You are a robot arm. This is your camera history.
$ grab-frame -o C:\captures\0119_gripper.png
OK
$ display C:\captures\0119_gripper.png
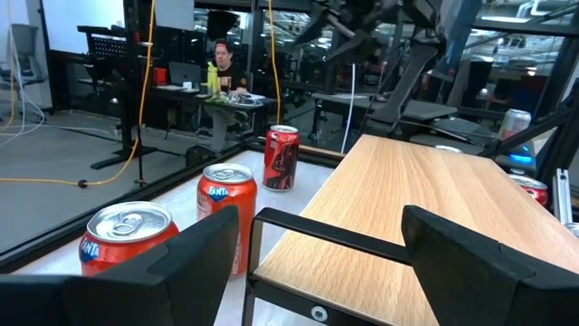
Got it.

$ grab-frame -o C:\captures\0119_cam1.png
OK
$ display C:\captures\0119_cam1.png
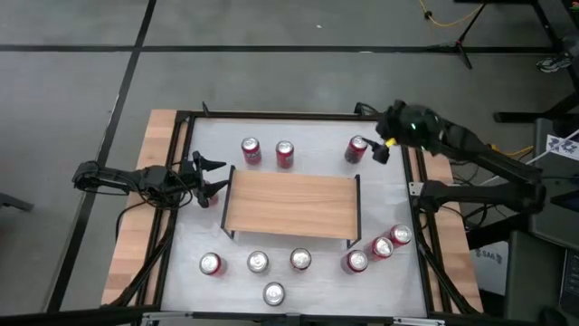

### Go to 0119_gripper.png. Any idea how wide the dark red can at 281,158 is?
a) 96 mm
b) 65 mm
b

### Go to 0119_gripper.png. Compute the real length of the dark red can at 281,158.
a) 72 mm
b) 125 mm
b

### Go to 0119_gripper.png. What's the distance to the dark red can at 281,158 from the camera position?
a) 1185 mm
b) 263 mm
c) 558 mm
c

